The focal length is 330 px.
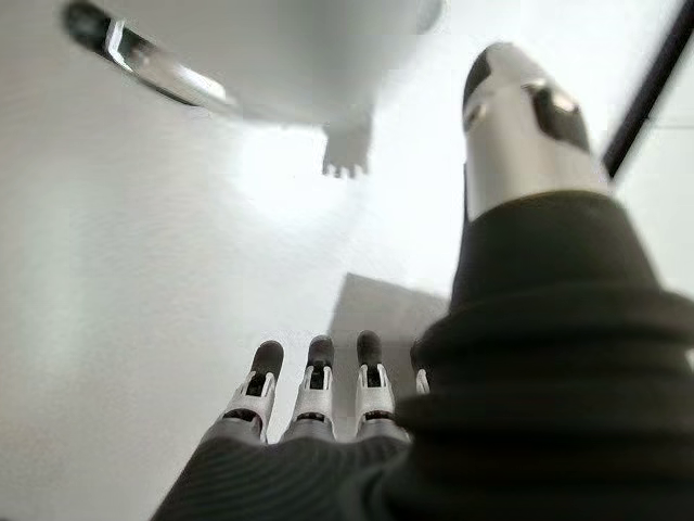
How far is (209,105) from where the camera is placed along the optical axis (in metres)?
0.58

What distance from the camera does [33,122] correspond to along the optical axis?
0.57 metres

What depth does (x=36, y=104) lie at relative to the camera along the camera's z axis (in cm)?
55.8

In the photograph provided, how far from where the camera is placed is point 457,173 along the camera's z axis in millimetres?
671

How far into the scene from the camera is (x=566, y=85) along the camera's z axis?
637mm
